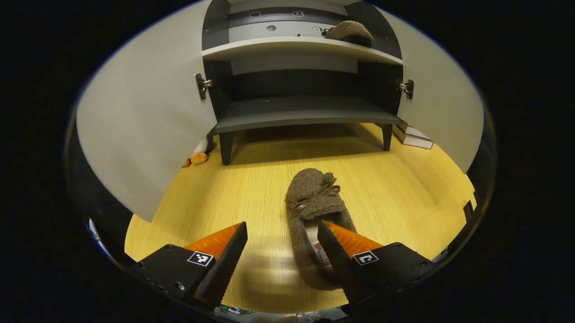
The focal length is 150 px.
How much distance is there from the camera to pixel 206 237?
97 mm

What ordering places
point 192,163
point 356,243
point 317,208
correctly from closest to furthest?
point 356,243 < point 317,208 < point 192,163

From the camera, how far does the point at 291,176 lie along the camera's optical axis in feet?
1.009

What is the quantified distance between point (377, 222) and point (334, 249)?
167 mm

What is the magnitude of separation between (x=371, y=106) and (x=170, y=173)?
49.4cm

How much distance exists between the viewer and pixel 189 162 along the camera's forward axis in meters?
0.362

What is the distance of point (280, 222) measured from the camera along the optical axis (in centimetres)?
22.3

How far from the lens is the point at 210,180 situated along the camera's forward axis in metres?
0.310

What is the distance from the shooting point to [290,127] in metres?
0.497

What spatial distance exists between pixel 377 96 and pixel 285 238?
19.29 inches

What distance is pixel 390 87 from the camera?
0.847 feet

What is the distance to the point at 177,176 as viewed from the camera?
0.322 meters

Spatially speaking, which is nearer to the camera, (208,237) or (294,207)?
(208,237)

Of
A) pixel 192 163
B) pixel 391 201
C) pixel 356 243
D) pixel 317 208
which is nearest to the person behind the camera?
pixel 356 243

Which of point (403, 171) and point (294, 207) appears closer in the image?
point (294, 207)

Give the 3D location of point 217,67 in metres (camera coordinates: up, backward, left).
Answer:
(0.270, -0.245, 0.175)

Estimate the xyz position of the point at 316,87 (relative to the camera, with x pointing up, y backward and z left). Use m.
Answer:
(0.318, -0.451, -0.106)

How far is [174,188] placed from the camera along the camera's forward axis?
11.26 inches

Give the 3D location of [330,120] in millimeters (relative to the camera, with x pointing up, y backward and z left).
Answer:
(100, -272, -86)

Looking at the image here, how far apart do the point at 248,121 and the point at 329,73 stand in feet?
1.281

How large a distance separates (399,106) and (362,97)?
22.2 centimetres

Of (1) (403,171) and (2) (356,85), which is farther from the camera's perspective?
(2) (356,85)

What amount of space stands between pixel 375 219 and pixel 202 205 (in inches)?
13.37
